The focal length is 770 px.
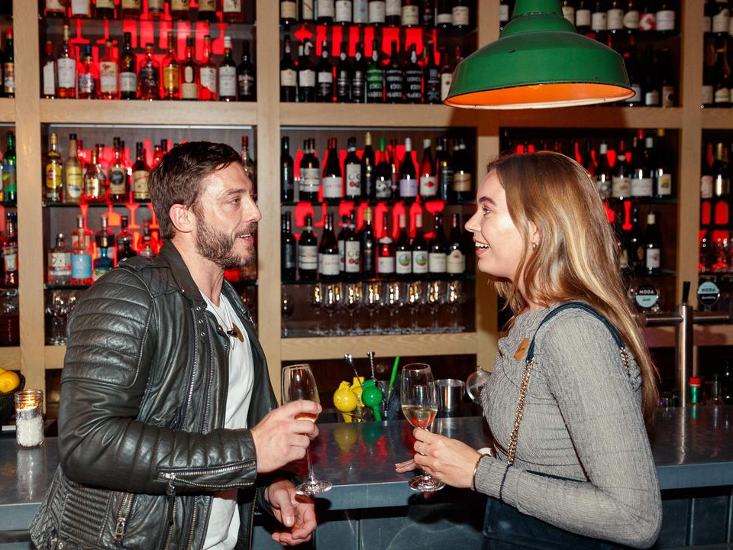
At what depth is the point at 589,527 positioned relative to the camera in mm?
1210

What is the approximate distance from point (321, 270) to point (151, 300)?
2423mm

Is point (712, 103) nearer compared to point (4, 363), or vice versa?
point (4, 363)

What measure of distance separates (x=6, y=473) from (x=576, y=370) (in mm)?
1299

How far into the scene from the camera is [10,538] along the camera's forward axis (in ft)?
5.76

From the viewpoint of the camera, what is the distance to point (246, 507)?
5.43 ft

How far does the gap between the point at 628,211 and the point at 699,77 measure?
750 mm

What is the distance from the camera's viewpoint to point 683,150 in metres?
3.96

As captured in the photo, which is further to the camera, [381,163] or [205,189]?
[381,163]

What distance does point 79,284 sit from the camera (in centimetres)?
356

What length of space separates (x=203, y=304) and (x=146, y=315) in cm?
14

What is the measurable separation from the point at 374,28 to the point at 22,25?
5.37 ft

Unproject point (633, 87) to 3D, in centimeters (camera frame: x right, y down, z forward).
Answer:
(70, -49, 206)

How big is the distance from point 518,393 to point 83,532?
2.70ft

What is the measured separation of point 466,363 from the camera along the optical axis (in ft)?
13.9

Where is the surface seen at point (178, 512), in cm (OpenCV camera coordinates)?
(-35, 44, 142)

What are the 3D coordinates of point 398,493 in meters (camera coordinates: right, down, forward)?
(0.07, 0.48, 1.69)

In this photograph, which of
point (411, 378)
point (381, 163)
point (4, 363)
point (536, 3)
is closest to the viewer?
point (411, 378)

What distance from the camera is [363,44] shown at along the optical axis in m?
3.93

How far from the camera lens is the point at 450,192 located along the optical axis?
12.9ft

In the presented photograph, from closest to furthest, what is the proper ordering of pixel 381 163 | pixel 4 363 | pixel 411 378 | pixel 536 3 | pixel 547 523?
pixel 547 523, pixel 411 378, pixel 536 3, pixel 4 363, pixel 381 163

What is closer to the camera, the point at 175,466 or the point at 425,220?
the point at 175,466

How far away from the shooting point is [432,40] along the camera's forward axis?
3.99m
